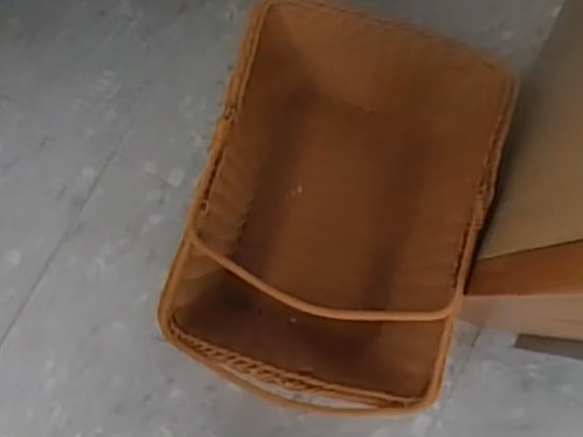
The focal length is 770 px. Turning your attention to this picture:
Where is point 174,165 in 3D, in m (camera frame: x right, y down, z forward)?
(-0.174, -0.080, 1.172)

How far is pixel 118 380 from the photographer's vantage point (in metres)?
1.122

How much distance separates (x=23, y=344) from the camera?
3.687 feet

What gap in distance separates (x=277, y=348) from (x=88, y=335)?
30.6 centimetres

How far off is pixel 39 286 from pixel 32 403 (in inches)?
6.47

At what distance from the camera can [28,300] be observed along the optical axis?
1132mm

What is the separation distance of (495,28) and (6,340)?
87.1cm

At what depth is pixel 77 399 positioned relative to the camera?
3.672 ft

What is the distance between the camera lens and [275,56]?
1037 millimetres

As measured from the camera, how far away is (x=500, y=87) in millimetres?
949

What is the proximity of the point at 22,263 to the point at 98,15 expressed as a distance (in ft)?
1.244

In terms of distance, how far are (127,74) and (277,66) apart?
0.250 meters

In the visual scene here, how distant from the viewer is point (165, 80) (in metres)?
1.175

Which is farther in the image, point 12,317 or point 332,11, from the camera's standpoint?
point 12,317

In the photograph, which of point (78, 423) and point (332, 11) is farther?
point (78, 423)

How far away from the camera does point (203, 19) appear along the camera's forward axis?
3.872 feet

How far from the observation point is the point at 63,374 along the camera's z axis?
3.687 ft

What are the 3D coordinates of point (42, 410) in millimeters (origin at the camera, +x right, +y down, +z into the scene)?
(-350, 271, 1121)

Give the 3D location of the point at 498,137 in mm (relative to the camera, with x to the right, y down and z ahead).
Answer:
(258, -101, 949)

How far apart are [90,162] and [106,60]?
0.509ft
